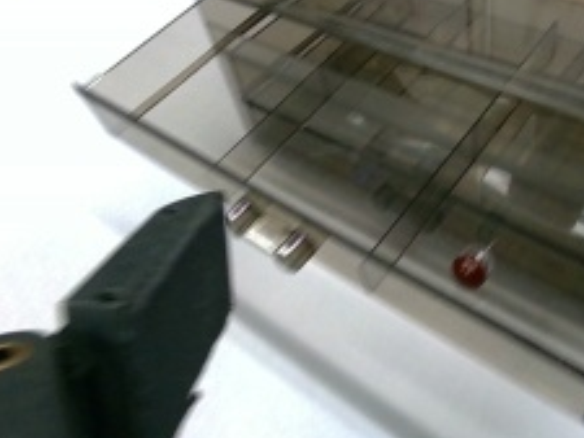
Question: Tell which is farther away: the spot at 1,353 or the spot at 510,89.
Answer: spot at 510,89

Question: Which has the lower depth value, the small red bead at pixel 465,268 or the spot at 208,34?
Answer: small red bead at pixel 465,268

Question: Estimate the camera's range to the spot at 380,260. I need it in centimeters. Just the number.
Answer: 15.4

Question: Can you see whether the spot at 9,16 or the spot at 364,353 is farther from the camera?
Answer: spot at 9,16

